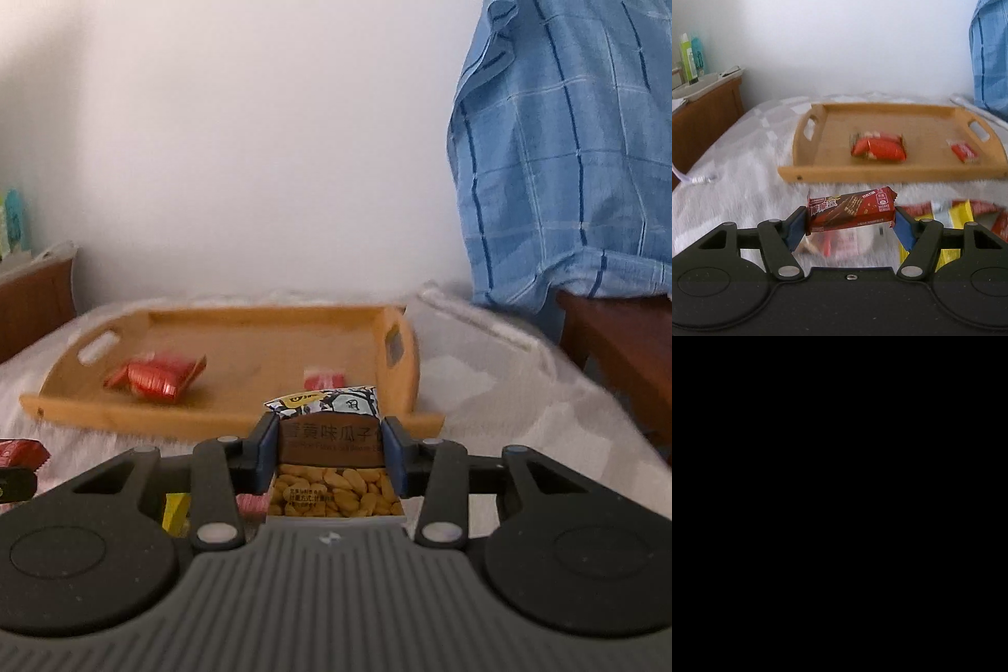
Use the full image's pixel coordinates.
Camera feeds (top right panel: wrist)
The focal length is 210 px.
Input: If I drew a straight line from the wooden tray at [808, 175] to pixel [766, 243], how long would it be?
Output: roughly 21 cm
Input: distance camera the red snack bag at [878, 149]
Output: Estimated at 29 cm.
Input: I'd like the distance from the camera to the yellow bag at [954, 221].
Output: 19 cm from the camera.
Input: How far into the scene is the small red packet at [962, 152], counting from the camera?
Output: The small red packet at [962, 152] sits about 31 cm away.
